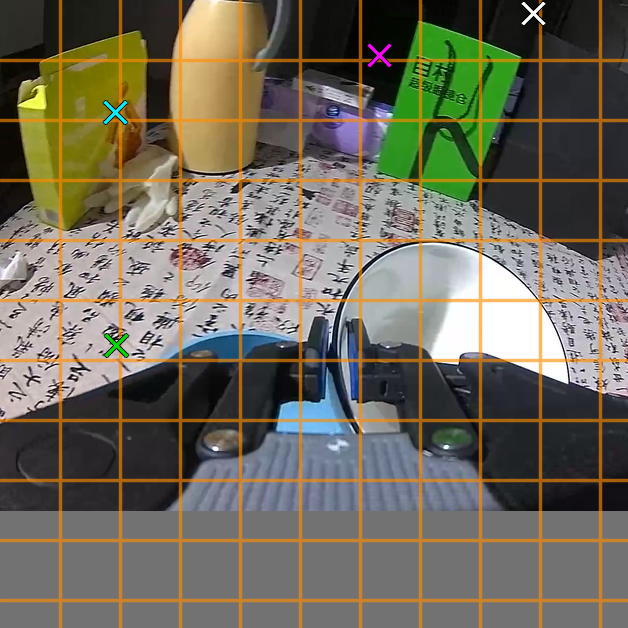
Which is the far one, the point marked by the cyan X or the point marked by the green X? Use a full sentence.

Between the point marked by the cyan X and the point marked by the green X, the more distant from the lens is the point marked by the cyan X.

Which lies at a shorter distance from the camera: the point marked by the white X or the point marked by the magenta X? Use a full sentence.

Looking at the point marked by the white X and the point marked by the magenta X, what sits nearer the lens is the point marked by the white X.

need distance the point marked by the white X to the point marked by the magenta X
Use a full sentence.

Between the point marked by the white X and the point marked by the magenta X, the distance is 6.3 feet.

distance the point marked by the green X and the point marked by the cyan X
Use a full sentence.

Measured in 3D, the distance from the point marked by the green X to the point marked by the cyan X is 1.0 feet.

